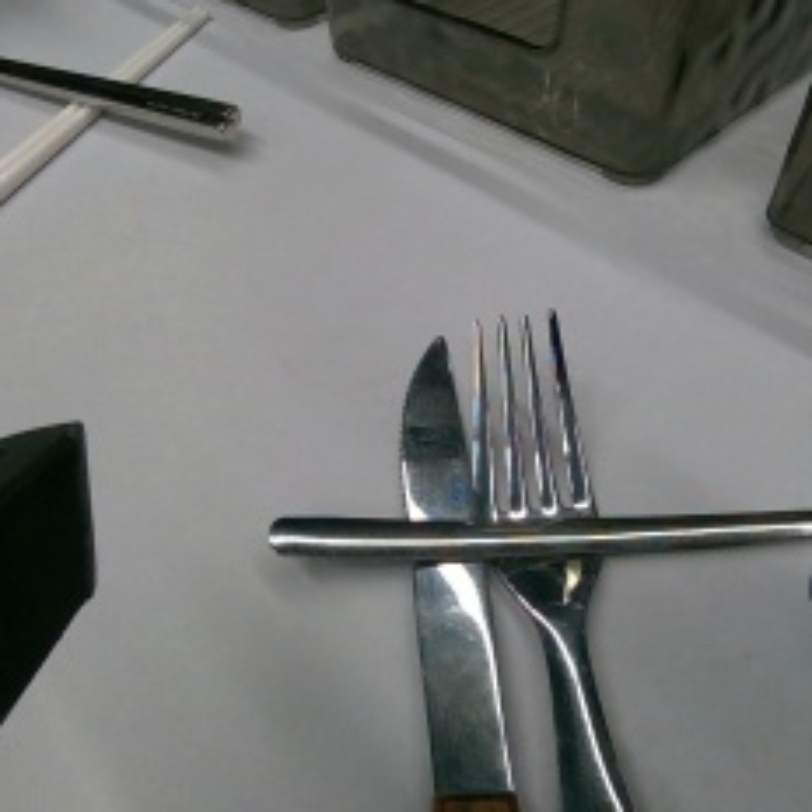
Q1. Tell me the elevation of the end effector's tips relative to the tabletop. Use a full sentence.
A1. The fingertips are 4.9 centimetres off the tabletop.

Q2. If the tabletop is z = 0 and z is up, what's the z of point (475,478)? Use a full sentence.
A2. Measured up from the tabletop, point (475,478) is at 0.0 centimetres.

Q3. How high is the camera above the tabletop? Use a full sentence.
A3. The camera is 13.8 centimetres above the tabletop.

